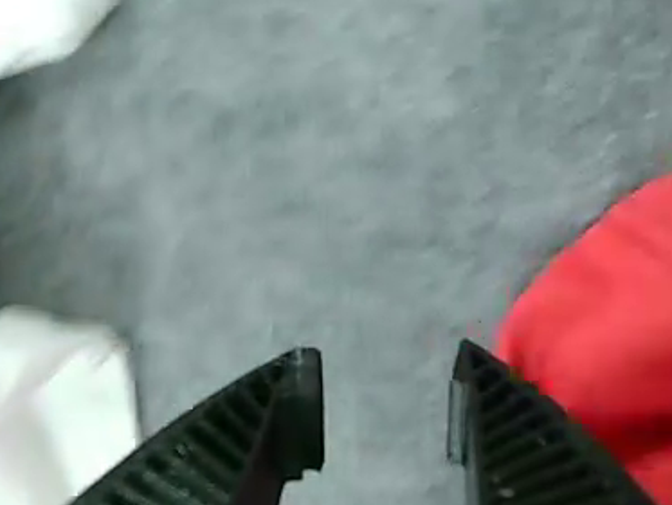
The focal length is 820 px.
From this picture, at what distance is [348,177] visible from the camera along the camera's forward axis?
204mm

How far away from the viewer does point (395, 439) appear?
0.22 metres

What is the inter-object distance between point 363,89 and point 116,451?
0.12 meters

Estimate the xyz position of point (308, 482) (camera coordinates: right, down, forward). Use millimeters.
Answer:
(-7, 61, 220)

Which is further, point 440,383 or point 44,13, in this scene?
point 440,383

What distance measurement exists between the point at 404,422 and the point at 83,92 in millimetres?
117

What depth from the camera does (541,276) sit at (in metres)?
0.20

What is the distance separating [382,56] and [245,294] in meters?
0.07

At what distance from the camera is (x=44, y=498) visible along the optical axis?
0.730ft

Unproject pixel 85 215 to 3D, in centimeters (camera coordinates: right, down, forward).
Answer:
(-6.3, -0.9, 20.8)

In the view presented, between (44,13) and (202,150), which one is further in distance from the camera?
(202,150)

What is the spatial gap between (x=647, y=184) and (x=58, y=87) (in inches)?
5.77

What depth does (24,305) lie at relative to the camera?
214 millimetres

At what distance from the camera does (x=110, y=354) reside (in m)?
0.21

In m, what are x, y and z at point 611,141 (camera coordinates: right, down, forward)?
(0.068, -0.027, 0.200)

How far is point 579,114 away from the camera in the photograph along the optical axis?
7.85 inches

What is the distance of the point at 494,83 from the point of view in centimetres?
19.8

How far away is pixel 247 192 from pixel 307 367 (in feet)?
0.29

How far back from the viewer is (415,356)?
213 millimetres

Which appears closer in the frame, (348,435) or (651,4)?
(651,4)

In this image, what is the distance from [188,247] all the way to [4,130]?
0.05m
